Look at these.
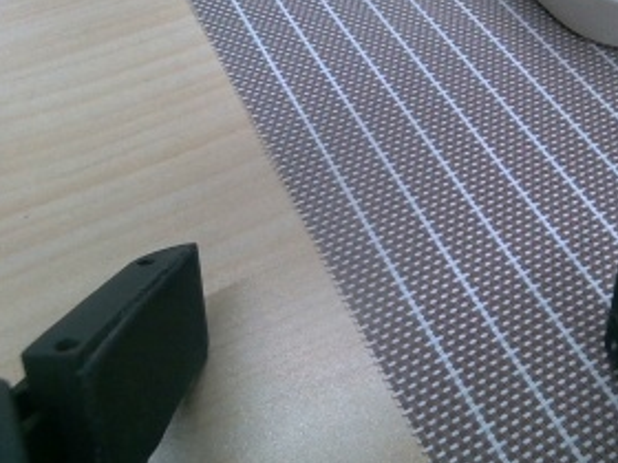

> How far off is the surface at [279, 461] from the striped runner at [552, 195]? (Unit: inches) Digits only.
3.4
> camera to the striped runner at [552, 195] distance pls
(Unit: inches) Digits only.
4.4
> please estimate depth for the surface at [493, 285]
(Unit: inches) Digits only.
4.0
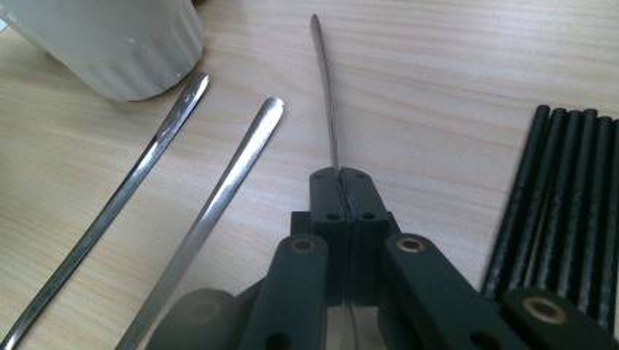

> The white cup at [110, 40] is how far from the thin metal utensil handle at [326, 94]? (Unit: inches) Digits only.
3.4
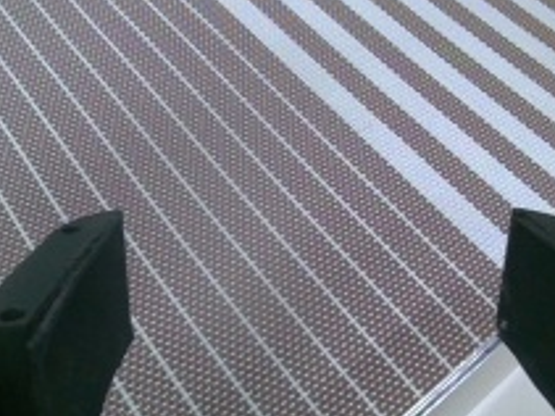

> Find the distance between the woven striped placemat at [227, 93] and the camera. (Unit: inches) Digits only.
8.4
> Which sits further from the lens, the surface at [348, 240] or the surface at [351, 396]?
surface at [348, 240]
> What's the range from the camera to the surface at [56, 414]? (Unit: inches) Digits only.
2.6
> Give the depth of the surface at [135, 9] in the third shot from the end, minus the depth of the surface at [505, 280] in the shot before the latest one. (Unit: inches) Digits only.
2.4
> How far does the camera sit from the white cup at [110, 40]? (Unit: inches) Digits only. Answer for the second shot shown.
4.7
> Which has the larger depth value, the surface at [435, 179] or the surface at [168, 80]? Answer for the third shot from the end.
surface at [168, 80]
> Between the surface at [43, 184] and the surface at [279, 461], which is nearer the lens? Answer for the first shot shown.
surface at [279, 461]
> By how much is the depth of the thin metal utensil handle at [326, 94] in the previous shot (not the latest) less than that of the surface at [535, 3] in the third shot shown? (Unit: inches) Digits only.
4.8
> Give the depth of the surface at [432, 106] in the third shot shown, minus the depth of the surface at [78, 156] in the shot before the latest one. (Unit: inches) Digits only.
2.9
